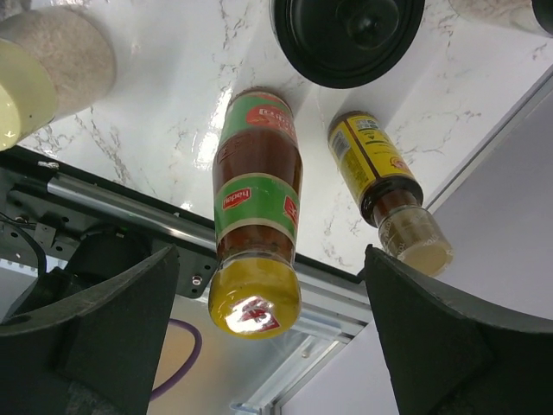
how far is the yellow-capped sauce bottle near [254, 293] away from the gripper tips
Approx. 3.6cm
